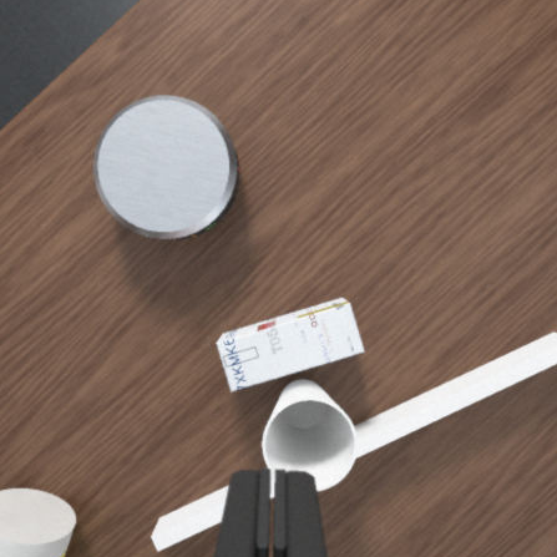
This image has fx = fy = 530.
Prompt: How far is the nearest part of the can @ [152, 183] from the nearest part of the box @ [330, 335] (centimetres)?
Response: 6.5 cm.

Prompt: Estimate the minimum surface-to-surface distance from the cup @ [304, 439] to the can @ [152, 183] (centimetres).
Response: 10.8 cm.

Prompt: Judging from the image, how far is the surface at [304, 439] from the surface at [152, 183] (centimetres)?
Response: 17.9 cm.

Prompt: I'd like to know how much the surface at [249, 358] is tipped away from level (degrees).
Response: 0°.

